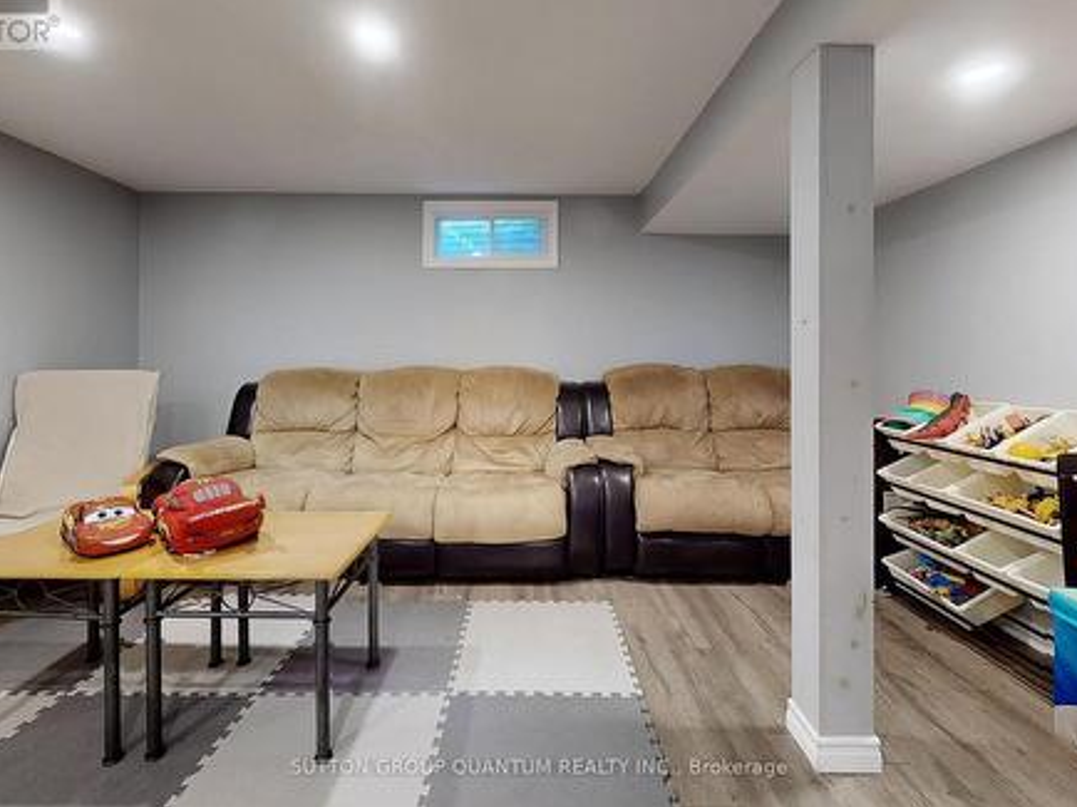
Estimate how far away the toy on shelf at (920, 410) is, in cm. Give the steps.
Opposite edges: (883, 425), (950, 396)
True size ≈ 36.6 cm
Size in the image = √((950 - 883)² + (425 - 396)²) = 73 px
Focal length ≈ 590 px
Depth = focal length × true size / size in the image = 590 × 36.6 / 73 = 295.8 cm
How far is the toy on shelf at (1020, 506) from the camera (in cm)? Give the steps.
Opposite edges: (990, 497), (1058, 520)
True size ≈ 27.6 cm
Size in the image = √((1058 - 990)² + (520 - 497)²) = 72 px
Depth = focal length × true size / size in the image = 590 × 27.6 / 72 = 226.2 cm
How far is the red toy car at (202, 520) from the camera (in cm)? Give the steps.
Opposite edges: (153, 512), (264, 512)
True size ≈ 35.7 cm
Size in the image = 264 - 153 = 111 px
Depth = focal length × true size / size in the image = 590 × 35.7 / 111 = 189.8 cm
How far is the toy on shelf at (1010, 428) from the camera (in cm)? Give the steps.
Opposite edges: (966, 443), (1044, 414)
True size ≈ 35.1 cm
Size in the image = √((1044 - 966)² + (443 - 414)²) = 83 px
Depth = focal length × true size / size in the image = 590 × 35.1 / 83 = 249.5 cm
